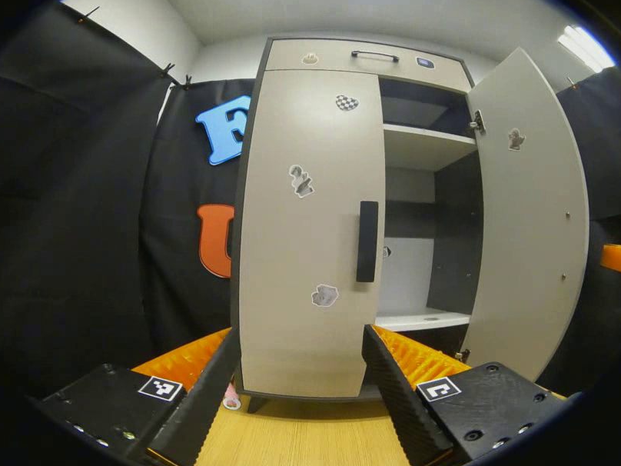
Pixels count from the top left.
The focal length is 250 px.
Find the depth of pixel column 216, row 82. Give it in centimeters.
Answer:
87.6 cm.
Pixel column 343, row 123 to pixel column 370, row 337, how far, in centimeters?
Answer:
40.5 cm.
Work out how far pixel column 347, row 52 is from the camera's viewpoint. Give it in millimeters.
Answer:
411 mm.
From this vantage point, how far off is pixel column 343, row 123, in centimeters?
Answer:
40.7 cm.
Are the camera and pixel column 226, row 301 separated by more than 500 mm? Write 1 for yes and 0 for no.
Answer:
1
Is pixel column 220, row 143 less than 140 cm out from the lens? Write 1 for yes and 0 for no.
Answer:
1
